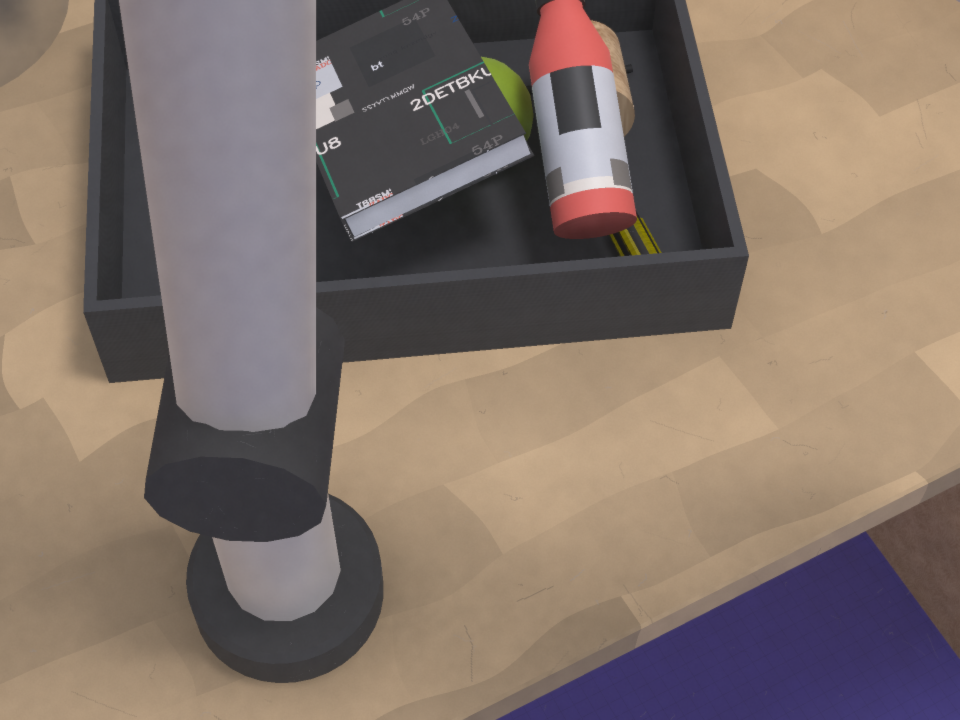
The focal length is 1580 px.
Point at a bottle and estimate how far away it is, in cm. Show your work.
Location: (579, 124)
Edges: (537, 123), (618, 110)
Apparent span = sqrt((618 - 537)**2 + (123 - 110)**2) = 82 px
Actual span ~ 4.9 cm
Depth = focal length * actual span / apparent span = 1580 * 4.9 / 82 = 94.4 cm
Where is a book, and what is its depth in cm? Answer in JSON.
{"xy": [407, 115], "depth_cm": 94.2}
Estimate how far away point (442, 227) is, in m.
1.011
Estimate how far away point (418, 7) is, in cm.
100.7
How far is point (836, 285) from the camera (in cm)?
99.1
